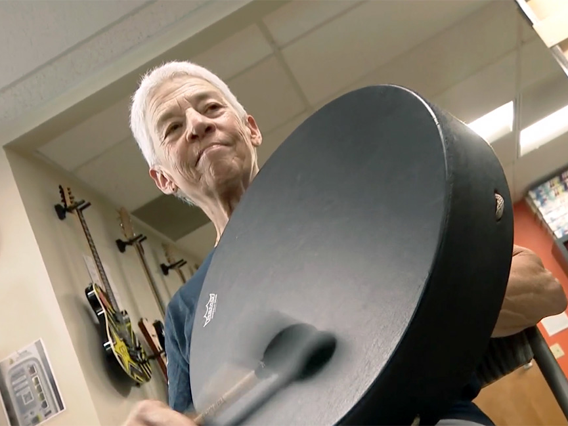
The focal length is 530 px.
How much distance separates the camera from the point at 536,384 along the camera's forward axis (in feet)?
10.7

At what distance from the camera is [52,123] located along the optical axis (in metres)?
2.02

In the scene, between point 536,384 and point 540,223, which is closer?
point 536,384

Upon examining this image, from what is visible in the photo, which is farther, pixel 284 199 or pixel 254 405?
pixel 284 199

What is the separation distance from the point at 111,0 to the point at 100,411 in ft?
4.33

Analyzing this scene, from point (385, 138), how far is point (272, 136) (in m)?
2.24

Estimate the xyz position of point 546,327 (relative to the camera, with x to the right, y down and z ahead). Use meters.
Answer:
(2.14, 0.94, 4.35)

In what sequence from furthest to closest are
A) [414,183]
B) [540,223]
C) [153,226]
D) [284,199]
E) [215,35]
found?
1. [540,223]
2. [153,226]
3. [215,35]
4. [284,199]
5. [414,183]

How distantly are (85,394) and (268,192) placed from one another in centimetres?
137

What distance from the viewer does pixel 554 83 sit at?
3.09 meters

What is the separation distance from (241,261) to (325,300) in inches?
6.7

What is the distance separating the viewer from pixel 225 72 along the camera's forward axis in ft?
7.30

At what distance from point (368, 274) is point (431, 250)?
7cm

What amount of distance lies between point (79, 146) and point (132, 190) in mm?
446

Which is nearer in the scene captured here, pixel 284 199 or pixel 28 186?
pixel 284 199

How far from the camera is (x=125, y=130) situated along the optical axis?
2258 millimetres

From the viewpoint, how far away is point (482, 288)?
15.6 inches

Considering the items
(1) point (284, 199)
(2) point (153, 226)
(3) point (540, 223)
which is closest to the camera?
(1) point (284, 199)

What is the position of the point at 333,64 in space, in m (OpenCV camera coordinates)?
(0.22, -0.66, 2.37)

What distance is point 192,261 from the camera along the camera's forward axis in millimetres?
3552

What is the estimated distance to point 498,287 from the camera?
1.36 feet

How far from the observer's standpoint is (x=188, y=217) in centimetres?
306

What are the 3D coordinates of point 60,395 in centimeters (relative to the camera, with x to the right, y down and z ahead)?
(-71, 58, 167)
